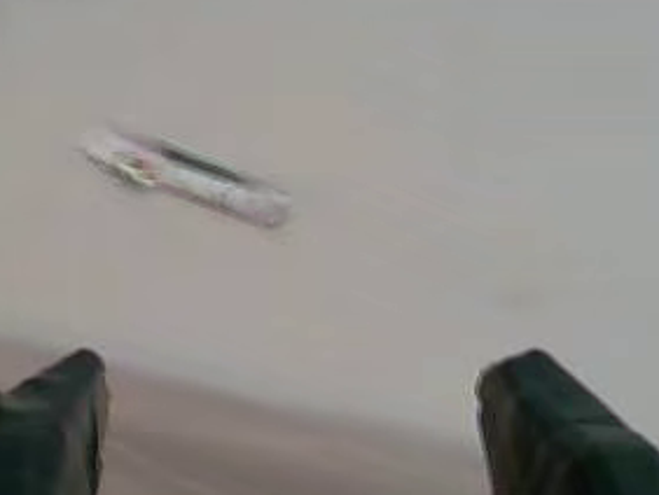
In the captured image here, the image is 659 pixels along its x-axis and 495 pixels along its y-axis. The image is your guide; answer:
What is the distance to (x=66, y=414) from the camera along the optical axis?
82mm

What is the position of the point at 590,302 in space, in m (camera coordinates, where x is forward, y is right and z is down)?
(0.566, 0.145, 0.032)

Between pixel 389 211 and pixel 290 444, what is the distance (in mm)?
175

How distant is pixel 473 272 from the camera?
575mm

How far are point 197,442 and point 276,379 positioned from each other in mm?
56

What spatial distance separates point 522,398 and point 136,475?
47.1cm

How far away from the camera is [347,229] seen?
1.942 feet

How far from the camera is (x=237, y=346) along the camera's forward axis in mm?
518

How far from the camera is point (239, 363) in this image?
0.510 metres

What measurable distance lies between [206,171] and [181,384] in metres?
0.168

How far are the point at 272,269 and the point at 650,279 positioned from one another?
0.222 metres

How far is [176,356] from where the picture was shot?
0.512 m

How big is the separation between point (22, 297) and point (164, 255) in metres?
0.088

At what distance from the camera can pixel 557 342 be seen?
54.0 centimetres

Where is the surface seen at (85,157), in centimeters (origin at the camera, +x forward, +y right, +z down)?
(62.8, -16.5, -6.1)

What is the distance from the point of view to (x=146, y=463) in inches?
20.70

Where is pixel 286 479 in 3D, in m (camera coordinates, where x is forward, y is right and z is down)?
(0.509, -0.024, 0.125)

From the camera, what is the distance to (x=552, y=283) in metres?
0.575
